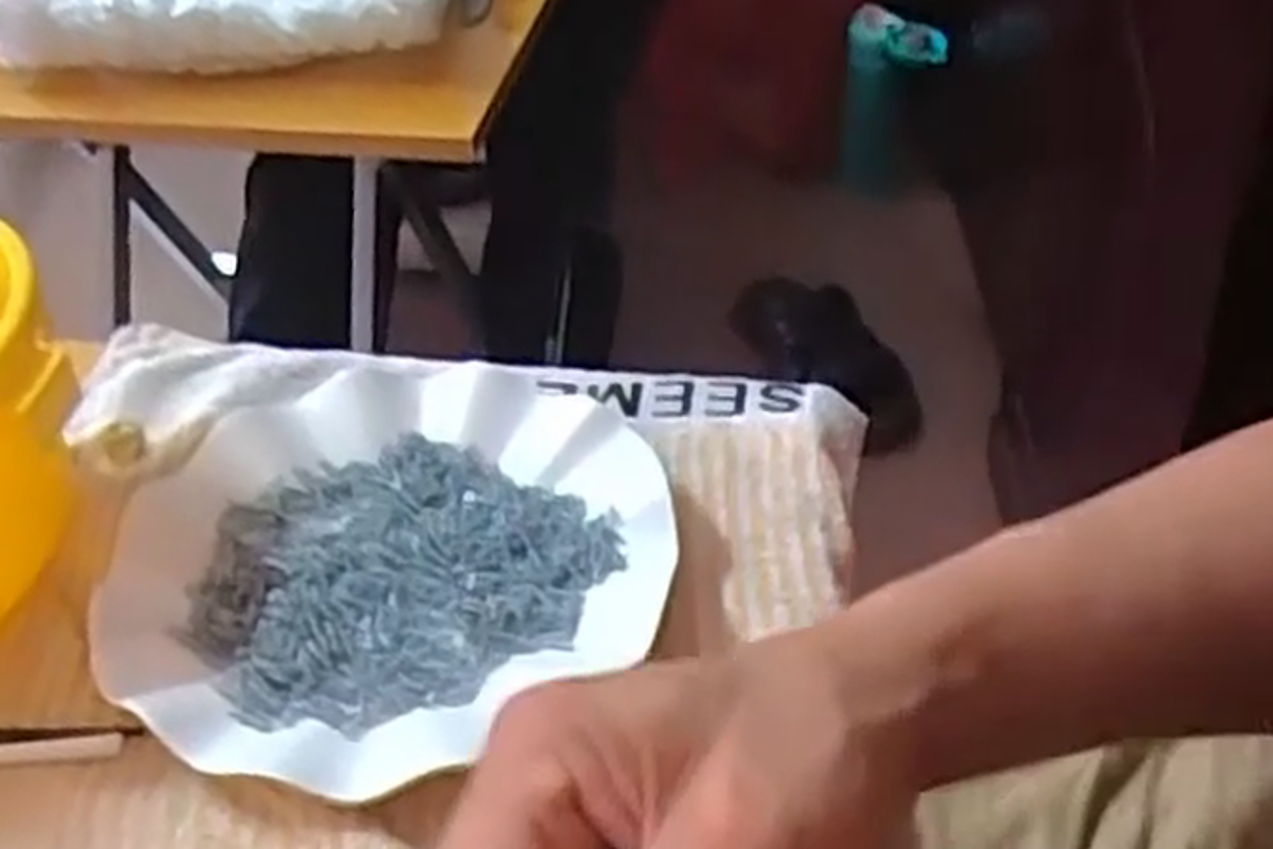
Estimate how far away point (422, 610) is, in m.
0.469
